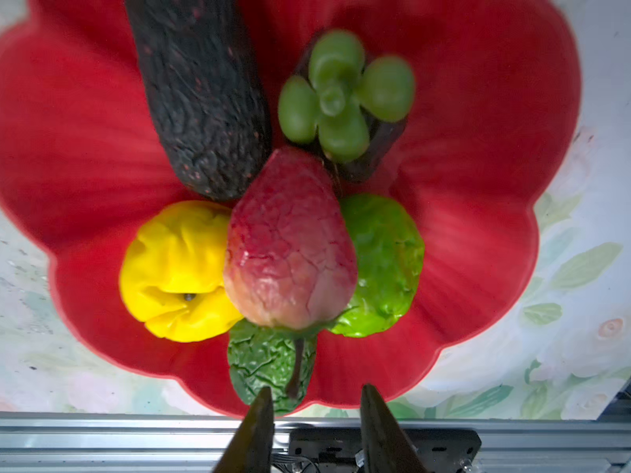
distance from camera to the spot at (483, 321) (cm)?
15 centimetres
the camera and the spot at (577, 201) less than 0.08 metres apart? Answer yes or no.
no
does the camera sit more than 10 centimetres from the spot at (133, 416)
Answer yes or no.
yes
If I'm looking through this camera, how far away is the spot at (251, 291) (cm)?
8 centimetres
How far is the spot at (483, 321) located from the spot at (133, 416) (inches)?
12 inches
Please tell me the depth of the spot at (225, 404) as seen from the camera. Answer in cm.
17 centimetres
